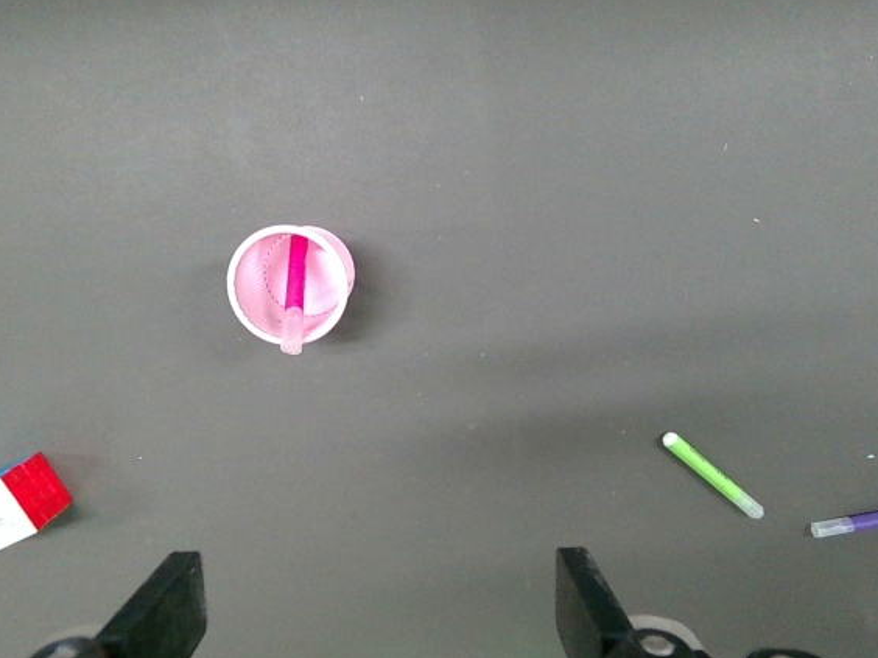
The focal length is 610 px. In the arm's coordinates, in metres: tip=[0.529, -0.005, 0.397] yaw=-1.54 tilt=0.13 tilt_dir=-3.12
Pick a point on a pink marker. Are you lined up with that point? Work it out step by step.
Pink marker: at (293, 327)
Where the gripper would land: (409, 335)
Gap right in the picture: about -0.085 m
Gap up in the picture: about 0.026 m
Picture right, in the arm's axes = (cos(yaw), sin(yaw)) = (cos(-1.54), sin(-1.54)) = (0.031, -1.000)
Picture up, in the arm's axes = (-sin(yaw), cos(yaw)) = (1.000, 0.031)
Move = gap right * picture right + gap up * picture up = -0.085 * (0.031, -1.000) + 0.026 * (1.000, 0.031) = (0.023, 0.086) m
New position = tip + move = (0.529, -0.005) + (0.023, 0.086) = (0.552, 0.081) m
Length of the move = sqrt(0.023^2 + 0.086^2) = 0.089 m
Lined up (within 0.02 m)? 0.089 >= 0.02, so no
